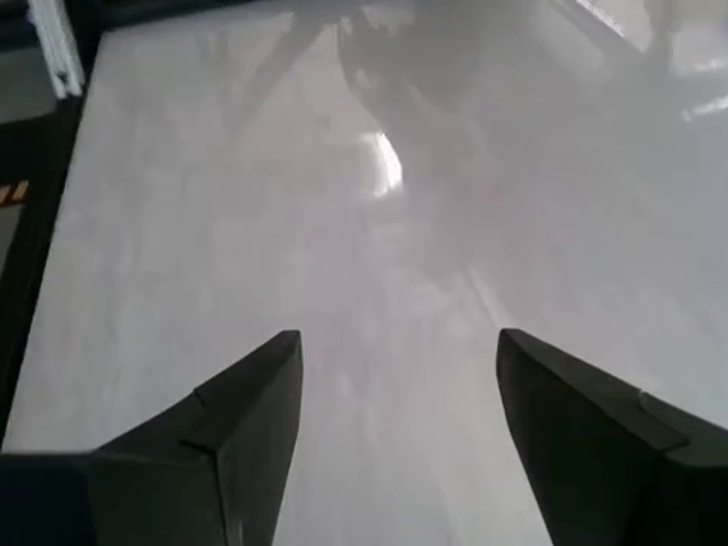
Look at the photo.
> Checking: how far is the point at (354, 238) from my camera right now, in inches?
10.9 in
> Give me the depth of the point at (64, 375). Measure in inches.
9.5 in
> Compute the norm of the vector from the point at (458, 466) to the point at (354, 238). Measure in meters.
0.133 m
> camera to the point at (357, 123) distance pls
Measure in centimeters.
34.2 cm
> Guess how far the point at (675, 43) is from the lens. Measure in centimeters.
36.6 cm
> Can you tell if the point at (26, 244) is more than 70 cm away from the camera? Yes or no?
no
